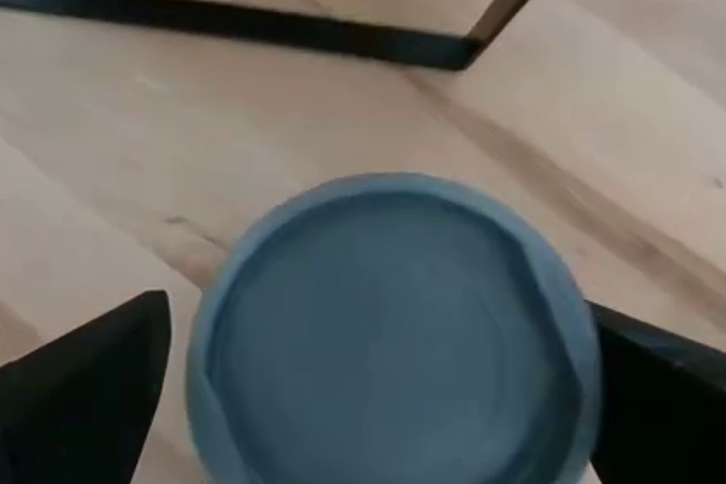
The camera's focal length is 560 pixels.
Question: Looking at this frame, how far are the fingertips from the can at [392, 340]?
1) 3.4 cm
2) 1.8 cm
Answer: 2

